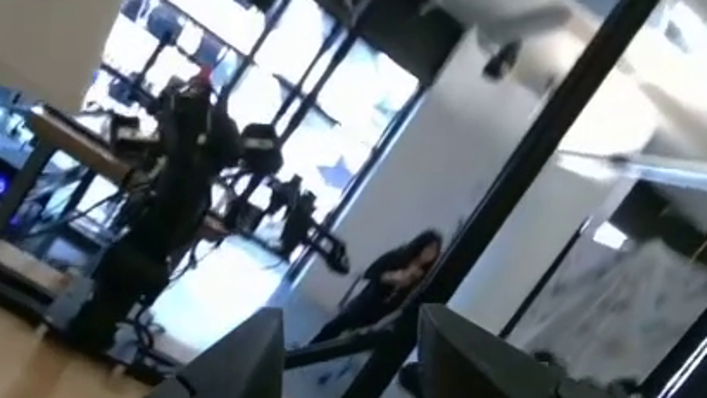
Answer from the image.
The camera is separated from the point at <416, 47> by 489.3 centimeters.
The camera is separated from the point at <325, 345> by 77.4 centimeters.
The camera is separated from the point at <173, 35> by 418.1 centimeters.
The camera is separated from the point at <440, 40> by 494.1 centimeters.
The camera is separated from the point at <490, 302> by 469.0 centimeters.
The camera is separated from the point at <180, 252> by 67.9 centimeters.
